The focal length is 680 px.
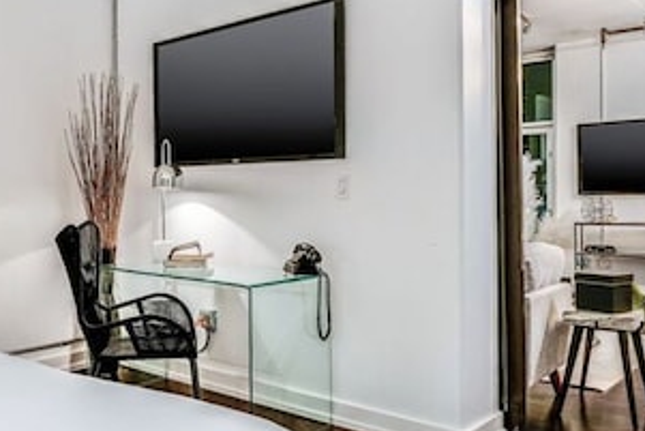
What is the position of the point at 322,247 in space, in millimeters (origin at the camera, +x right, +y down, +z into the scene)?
(-20, 157, 3410)

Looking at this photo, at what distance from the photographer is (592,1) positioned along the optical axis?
6249mm

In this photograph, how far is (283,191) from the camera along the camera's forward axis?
3.55m

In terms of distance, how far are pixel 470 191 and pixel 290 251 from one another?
0.94 m

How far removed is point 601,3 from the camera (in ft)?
20.8

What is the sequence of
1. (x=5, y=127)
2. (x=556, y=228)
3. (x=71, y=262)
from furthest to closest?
1. (x=556, y=228)
2. (x=5, y=127)
3. (x=71, y=262)

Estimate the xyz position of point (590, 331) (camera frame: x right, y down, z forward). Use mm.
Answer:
(1269, 567, 3702)

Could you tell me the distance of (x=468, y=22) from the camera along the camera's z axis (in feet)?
10.1

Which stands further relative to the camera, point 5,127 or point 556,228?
point 556,228

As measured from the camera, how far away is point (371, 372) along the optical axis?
3282 mm

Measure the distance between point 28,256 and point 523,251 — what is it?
2578 mm

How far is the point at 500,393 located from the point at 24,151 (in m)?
2.74

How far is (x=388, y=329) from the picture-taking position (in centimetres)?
323

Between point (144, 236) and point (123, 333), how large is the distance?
949 millimetres

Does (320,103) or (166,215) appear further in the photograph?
(166,215)

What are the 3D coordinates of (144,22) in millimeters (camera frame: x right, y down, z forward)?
(-1099, -1193, 4051)

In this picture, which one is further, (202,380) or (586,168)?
(586,168)

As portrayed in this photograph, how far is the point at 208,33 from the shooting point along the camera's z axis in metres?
3.67

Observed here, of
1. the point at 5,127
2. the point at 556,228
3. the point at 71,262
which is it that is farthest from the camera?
the point at 556,228

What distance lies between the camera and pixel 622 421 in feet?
11.9

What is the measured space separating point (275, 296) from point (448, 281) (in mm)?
772

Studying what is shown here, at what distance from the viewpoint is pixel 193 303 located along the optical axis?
11.8 ft

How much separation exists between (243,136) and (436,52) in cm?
105
